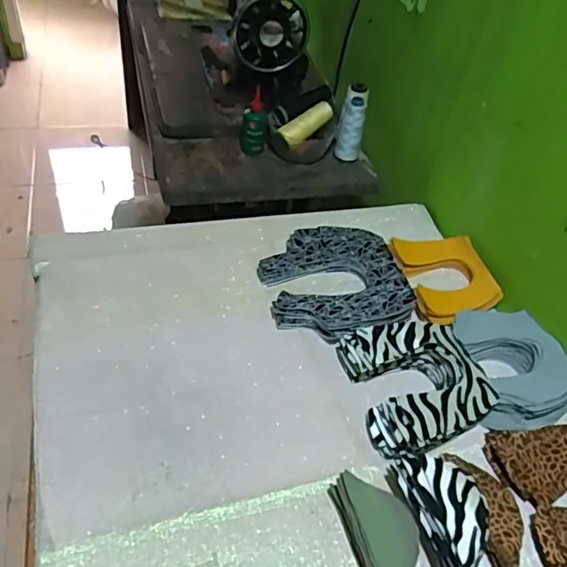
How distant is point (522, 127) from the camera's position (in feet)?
2.289

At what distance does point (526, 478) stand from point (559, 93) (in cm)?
42.9

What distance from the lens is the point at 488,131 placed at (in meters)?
0.753

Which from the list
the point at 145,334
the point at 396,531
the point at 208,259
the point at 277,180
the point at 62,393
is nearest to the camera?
the point at 396,531

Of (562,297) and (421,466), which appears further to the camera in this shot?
(562,297)

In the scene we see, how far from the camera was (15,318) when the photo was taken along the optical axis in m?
1.594

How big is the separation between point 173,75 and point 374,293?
0.644 m

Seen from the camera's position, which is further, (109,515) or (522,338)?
(522,338)

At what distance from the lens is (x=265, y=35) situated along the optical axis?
3.098 feet

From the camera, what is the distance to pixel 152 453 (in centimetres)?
56.4

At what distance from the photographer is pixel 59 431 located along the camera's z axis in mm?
569

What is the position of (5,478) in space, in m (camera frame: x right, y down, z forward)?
(-0.641, 0.451, 1.263)

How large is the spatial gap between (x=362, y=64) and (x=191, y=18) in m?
0.479

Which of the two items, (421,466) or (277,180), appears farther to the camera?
(277,180)

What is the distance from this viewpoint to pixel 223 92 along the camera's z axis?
1.073 meters

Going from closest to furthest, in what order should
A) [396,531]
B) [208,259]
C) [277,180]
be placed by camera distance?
[396,531] < [208,259] < [277,180]

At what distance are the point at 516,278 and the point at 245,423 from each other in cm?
40.8

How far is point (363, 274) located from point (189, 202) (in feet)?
1.045

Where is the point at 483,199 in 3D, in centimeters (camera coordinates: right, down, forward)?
(28.8, -12.1, 79.0)

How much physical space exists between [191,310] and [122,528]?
0.277 meters

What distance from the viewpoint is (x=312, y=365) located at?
677mm

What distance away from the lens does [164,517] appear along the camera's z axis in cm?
52.3

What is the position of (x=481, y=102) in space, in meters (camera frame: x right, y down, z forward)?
(0.271, -0.247, 0.749)
